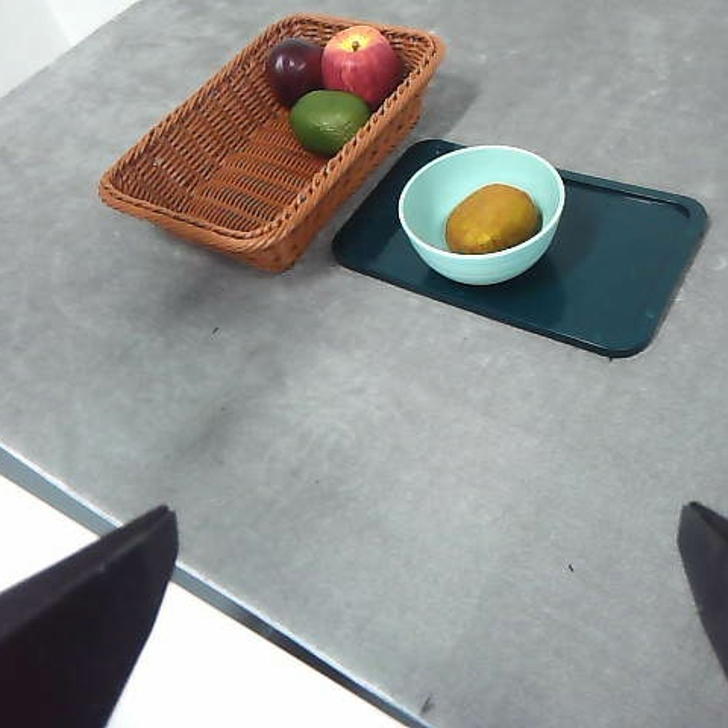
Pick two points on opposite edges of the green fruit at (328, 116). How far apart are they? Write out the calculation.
Physical span: about 6.2 cm
Edge pixels: (300, 144), (351, 94)
Span in the image = sqrt((351 - 300)^2 + (144 - 94)^2) = 71 px
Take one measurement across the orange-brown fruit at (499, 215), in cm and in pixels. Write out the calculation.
Physical span: about 7.0 cm
Edge pixels: (446, 243), (531, 200)
Span in the image = sqrt((531 - 446)^2 + (243 - 200)^2) = 95 px
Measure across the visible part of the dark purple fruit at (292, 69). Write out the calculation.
Physical span: about 5.8 cm
Edge pixels: (270, 84), (322, 50)
Span in the image = sqrt((322 - 270)^2 + (84 - 50)^2) = 62 px
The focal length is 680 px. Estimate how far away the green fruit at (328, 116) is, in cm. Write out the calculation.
Depth = focal length * physical span / span in the image = 680 * 6.2 / 71 = 59.4 cm
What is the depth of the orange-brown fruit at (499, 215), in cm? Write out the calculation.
Depth = focal length * physical span / span in the image = 680 * 7.0 / 95 = 50.1 cm
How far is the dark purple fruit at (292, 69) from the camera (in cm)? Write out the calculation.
Depth = focal length * physical span / span in the image = 680 * 5.8 / 62 = 63.6 cm
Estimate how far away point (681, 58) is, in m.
0.653
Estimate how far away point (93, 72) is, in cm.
80.3
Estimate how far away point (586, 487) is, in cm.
41.6
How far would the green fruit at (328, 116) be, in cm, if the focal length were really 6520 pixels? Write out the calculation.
Depth = focal length * physical span / span in the image = 6520 * 6.2 / 71 = 569.4 cm
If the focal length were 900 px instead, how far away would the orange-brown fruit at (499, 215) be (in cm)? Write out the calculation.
Depth = focal length * physical span / span in the image = 900 * 7.0 / 95 = 66.3 cm
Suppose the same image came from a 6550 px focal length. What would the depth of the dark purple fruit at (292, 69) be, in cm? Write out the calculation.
Depth = focal length * physical span / span in the image = 6550 * 5.8 / 62 = 612.7 cm
